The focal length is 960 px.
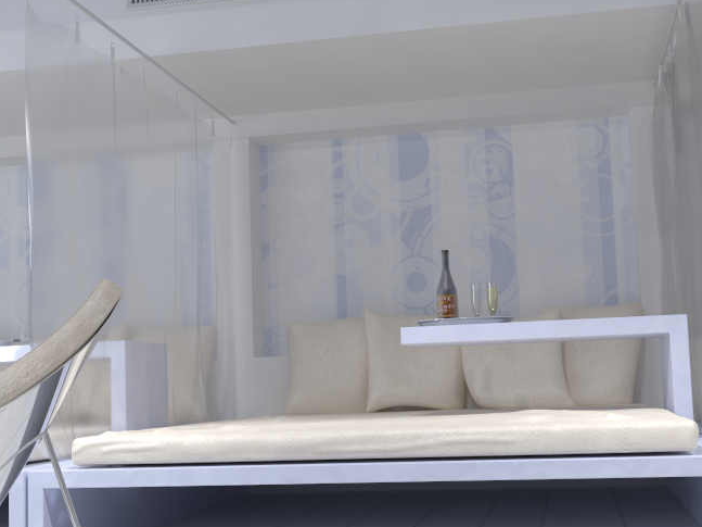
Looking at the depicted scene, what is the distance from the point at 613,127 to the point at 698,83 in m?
1.73

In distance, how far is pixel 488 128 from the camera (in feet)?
16.9

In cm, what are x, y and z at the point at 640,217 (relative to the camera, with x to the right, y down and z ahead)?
(144, -23, 472)

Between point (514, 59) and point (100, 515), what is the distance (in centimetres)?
266

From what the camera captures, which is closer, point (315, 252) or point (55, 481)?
point (55, 481)

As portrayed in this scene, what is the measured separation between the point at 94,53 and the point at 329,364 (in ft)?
6.20

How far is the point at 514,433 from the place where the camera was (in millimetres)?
2794

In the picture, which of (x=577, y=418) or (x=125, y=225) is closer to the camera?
(x=577, y=418)

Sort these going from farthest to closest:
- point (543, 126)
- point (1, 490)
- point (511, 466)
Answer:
1. point (543, 126)
2. point (511, 466)
3. point (1, 490)

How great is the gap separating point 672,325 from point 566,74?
1665mm

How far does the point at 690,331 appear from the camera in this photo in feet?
11.7

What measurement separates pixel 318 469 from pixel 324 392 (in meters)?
1.91

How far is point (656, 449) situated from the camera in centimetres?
270

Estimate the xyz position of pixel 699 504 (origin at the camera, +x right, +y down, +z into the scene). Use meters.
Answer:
(1.24, 0.86, 3.34)

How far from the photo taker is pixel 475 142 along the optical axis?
515cm

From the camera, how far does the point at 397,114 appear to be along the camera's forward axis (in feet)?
16.6

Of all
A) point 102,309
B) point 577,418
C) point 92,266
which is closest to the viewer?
point 102,309

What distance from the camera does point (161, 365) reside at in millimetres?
4129

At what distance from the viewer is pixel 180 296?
4418 millimetres

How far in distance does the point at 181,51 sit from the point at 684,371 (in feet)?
8.17

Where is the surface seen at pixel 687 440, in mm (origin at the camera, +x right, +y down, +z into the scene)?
(959, 504, 2685)

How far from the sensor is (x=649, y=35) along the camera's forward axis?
164 inches

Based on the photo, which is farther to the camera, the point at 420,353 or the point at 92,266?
the point at 420,353
